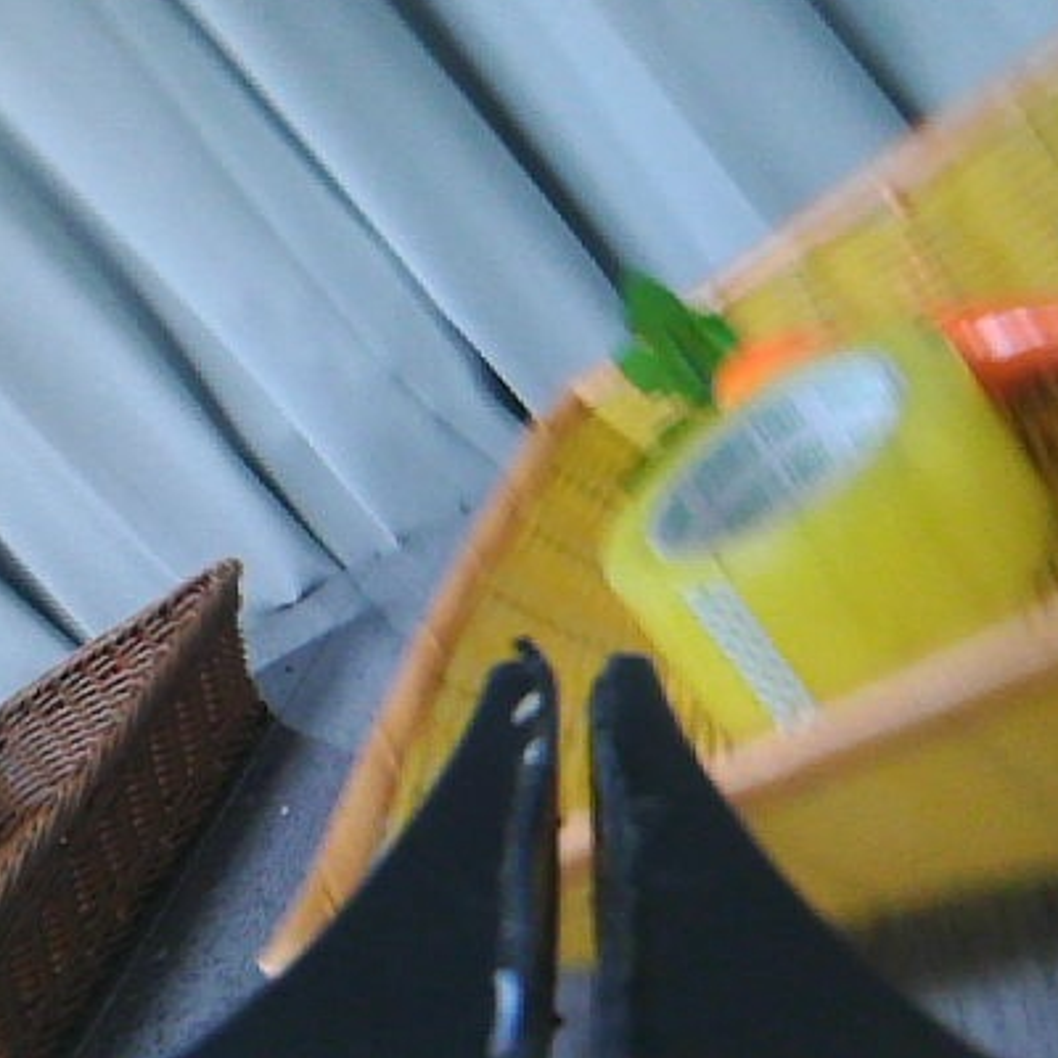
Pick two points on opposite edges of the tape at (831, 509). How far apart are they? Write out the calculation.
True span ~ 10.8 cm
Edges: (637, 621), (1011, 434)
Span in pixels = sqrt((1011 - 637)**2 + (621 - 434)**2) = 418 px
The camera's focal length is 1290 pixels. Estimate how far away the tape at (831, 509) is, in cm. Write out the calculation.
Distance = focal length * true span / span in pixels = 1290 * 10.8 / 418 = 33.3 cm
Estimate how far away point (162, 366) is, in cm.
75.5
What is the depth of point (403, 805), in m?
0.326
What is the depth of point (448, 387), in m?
0.695
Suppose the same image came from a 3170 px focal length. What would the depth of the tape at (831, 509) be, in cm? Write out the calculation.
Distance = focal length * true span / span in pixels = 3170 * 10.8 / 418 = 81.9 cm
